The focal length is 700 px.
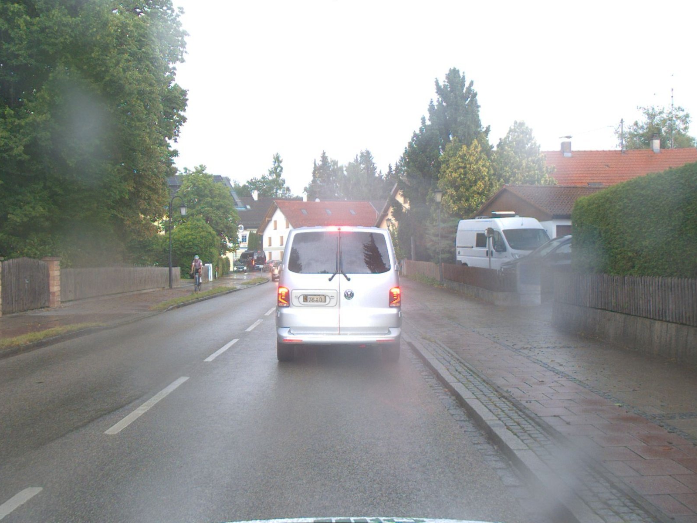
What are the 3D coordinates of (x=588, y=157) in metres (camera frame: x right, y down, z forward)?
(14.97, -6.14, 44.13)

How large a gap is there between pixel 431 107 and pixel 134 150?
19.9m

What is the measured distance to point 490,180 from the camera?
3478cm

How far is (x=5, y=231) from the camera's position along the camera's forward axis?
66.6ft

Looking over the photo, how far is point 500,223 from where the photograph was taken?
86.3ft

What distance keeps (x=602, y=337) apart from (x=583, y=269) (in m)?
2.02

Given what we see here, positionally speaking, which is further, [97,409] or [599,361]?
[599,361]

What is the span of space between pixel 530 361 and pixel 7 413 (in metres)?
6.54

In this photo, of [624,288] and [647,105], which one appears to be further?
[647,105]

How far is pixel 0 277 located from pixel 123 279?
1123 cm

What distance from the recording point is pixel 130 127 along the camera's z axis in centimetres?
2330

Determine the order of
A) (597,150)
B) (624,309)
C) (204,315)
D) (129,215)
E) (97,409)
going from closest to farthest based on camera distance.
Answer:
(97,409)
(624,309)
(204,315)
(129,215)
(597,150)

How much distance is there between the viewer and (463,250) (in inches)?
1143

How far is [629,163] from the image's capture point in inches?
1711

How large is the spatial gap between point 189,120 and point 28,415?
29.6m

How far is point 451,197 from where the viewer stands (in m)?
34.6

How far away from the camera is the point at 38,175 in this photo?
20596 millimetres

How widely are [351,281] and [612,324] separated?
4.82 m

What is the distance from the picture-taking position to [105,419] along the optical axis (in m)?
6.72

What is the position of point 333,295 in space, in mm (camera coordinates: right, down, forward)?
(-217, 458, 9837)

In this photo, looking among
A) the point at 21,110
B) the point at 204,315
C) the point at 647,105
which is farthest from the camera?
the point at 647,105

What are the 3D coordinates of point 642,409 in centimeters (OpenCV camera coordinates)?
(273, 131, 661)
